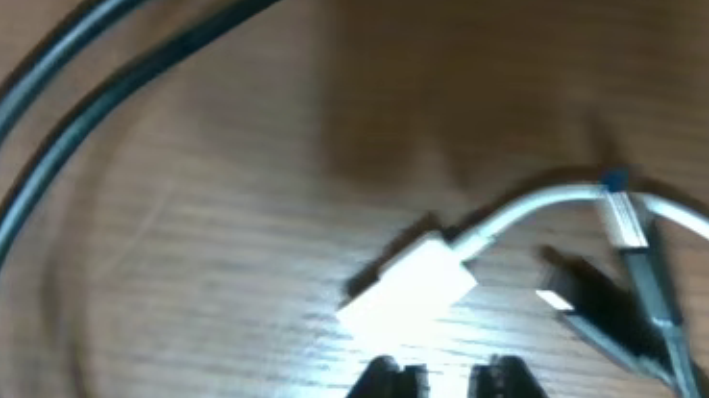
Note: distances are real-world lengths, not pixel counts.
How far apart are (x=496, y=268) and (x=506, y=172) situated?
21mm

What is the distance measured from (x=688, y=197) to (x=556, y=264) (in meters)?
0.03

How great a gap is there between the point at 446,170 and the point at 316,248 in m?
0.03

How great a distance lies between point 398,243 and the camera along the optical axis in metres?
0.14

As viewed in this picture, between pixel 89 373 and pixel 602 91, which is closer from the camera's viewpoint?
pixel 602 91

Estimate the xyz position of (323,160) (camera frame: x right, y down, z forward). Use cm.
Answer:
(-0.6, -0.8, 13.3)

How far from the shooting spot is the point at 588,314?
0.13 m

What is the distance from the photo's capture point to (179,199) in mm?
138

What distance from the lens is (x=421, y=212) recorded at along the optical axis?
133mm

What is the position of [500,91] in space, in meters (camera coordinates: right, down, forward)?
(0.030, -0.022, 0.125)

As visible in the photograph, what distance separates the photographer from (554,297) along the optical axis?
5.15 inches

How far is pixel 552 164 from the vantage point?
0.418 ft

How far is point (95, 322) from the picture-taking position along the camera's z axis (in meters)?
0.15

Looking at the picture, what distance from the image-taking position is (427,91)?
0.13 meters

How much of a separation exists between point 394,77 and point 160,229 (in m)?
0.06

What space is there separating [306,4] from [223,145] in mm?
33

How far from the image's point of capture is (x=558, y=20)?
0.397ft

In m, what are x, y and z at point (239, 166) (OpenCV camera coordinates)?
(-0.023, -0.007, 0.135)

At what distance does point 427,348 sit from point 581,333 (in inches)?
1.34
